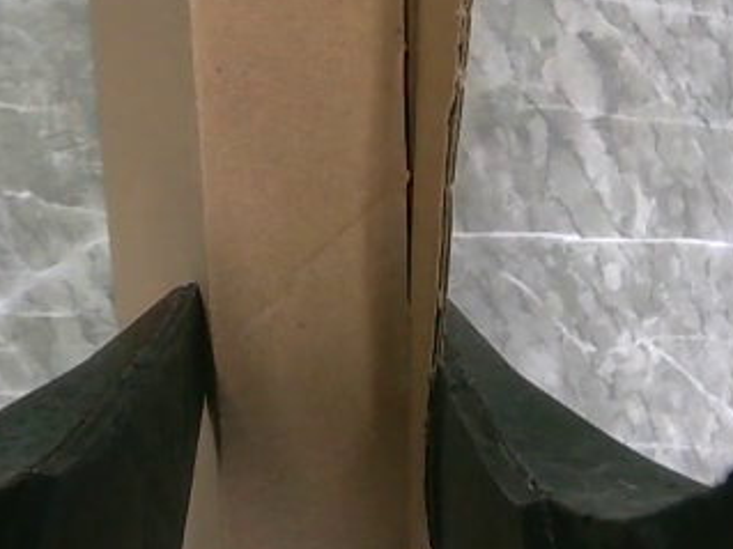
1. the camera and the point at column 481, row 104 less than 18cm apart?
No.
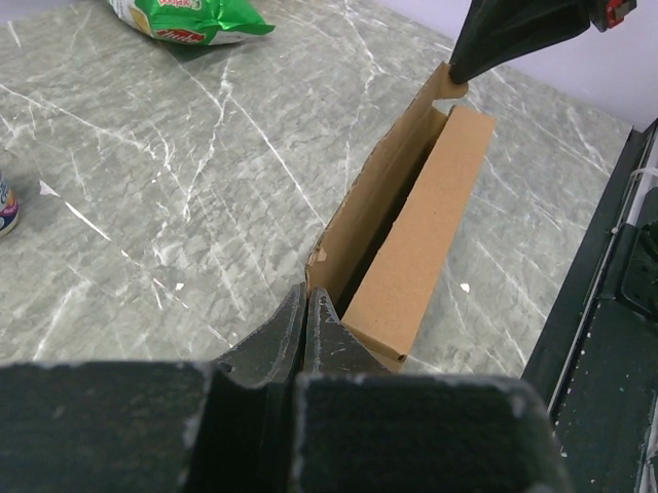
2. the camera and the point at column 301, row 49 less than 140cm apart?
Yes.
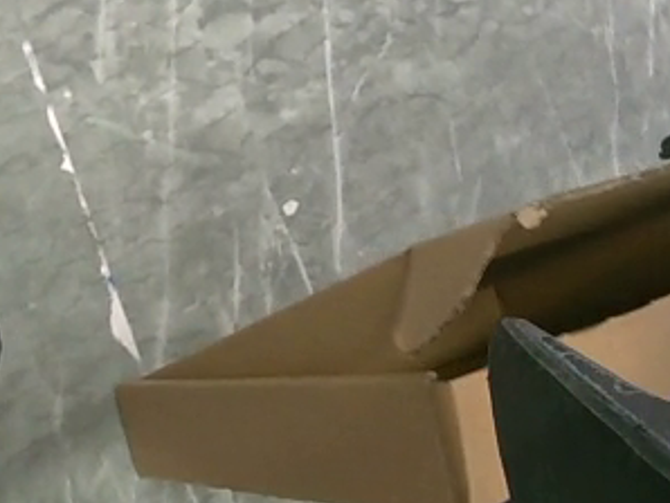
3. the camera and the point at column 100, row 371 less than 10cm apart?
No.
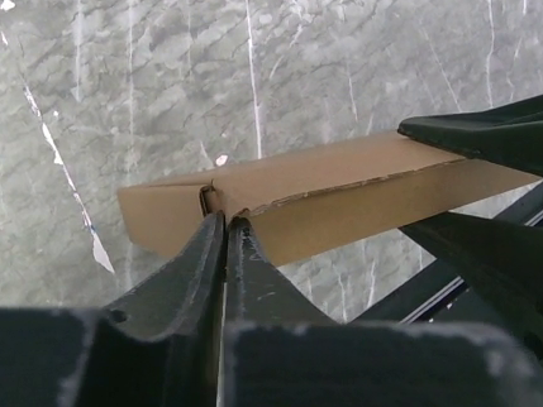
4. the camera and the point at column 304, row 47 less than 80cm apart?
Yes.
